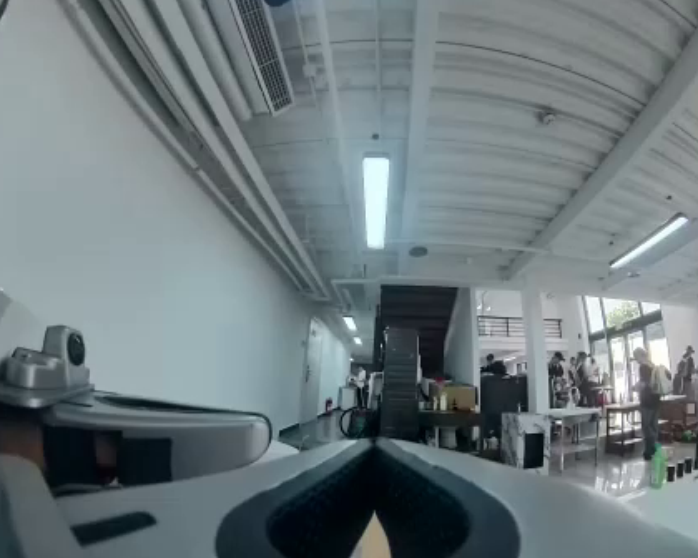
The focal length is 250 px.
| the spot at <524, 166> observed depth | 174.9 centimeters |
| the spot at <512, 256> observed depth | 298.9 centimeters |
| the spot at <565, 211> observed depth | 196.5 centimeters |
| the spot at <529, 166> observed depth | 173.6 centimeters |
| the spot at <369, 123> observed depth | 168.5 centimeters |
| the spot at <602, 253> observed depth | 245.3 centimeters |
